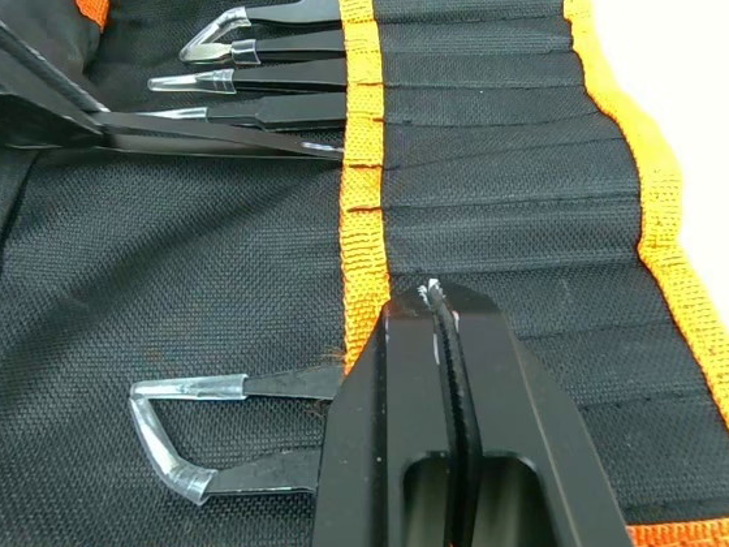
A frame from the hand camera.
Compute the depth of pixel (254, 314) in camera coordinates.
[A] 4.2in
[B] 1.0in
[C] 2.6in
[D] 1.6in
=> [A] 4.2in
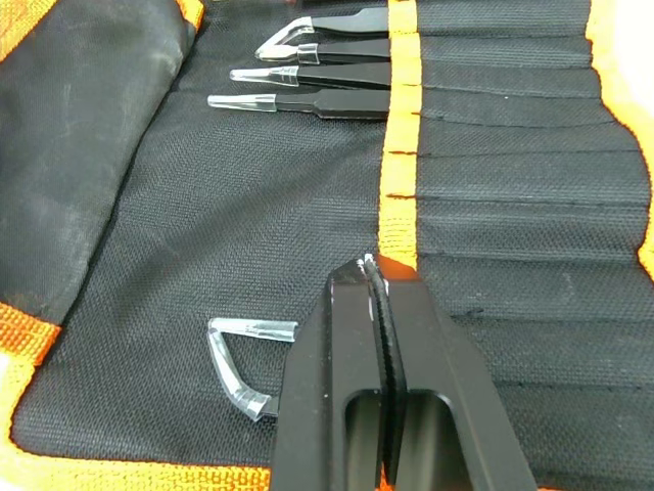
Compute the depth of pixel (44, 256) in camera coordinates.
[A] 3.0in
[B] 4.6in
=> [B] 4.6in
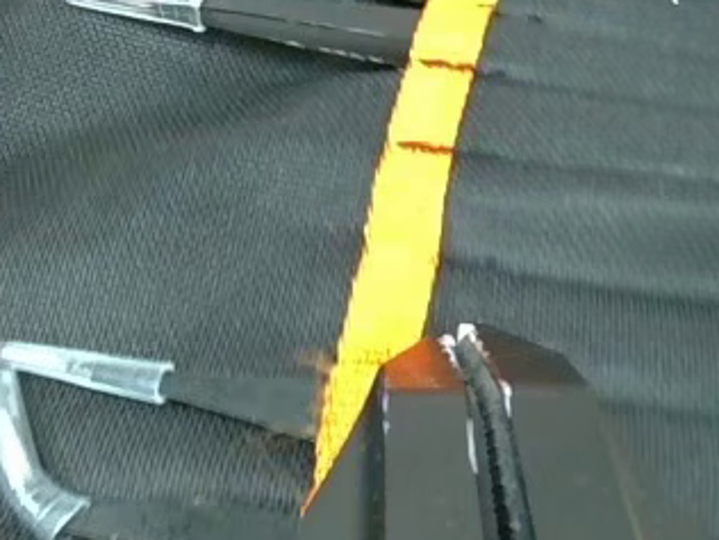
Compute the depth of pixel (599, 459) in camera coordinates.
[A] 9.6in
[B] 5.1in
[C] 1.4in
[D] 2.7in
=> [D] 2.7in
